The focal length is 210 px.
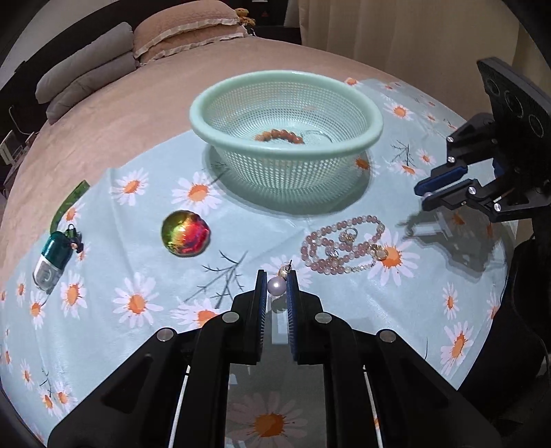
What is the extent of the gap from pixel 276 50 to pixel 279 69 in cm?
30.4

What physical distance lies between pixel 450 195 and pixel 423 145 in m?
0.226

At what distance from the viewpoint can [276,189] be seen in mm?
222

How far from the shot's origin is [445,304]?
14.9cm

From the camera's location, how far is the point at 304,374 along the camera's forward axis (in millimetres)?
128

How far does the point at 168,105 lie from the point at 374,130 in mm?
388

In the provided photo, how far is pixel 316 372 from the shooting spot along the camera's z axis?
0.420 ft

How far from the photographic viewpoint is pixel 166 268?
0.568 ft

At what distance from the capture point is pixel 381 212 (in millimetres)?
211

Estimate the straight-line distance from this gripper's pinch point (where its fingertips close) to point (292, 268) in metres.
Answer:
0.049

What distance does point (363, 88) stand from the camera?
366mm

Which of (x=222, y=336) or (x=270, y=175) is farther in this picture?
(x=270, y=175)

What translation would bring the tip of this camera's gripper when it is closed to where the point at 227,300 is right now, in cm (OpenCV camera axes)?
(-3.8, 2.6, 3.0)

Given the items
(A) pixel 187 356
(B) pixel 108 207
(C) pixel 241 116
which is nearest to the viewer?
(A) pixel 187 356

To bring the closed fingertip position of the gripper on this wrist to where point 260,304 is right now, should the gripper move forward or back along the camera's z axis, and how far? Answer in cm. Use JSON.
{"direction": "back", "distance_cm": 4.0}

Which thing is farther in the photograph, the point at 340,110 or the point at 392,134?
the point at 392,134

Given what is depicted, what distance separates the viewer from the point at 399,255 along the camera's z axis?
0.181 m

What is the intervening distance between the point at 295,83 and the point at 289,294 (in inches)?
11.37

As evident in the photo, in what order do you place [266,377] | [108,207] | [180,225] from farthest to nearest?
[108,207] > [180,225] > [266,377]

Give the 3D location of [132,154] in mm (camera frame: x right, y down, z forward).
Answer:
(-214, -106, 253)

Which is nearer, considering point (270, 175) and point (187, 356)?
point (187, 356)

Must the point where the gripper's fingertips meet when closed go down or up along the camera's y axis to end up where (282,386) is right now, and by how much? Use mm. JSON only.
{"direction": "down", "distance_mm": 83}

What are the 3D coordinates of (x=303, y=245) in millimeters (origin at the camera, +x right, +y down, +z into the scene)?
(26, 18, 189)

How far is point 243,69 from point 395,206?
1.670 feet

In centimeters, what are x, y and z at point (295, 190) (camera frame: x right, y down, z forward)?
(2.2, -3.6, 22.2)

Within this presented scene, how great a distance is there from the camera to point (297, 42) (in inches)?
47.33

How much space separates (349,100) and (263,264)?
0.228 m
